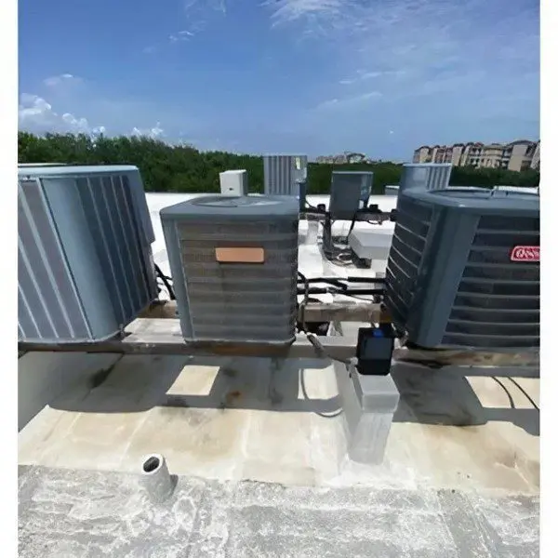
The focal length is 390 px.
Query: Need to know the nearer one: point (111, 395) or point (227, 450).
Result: Point (227, 450)
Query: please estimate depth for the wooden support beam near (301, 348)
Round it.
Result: About 6 feet
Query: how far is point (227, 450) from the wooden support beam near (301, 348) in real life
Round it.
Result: About 2 feet
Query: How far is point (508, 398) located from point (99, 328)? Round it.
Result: About 7 feet
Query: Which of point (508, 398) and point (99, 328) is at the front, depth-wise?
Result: Point (99, 328)
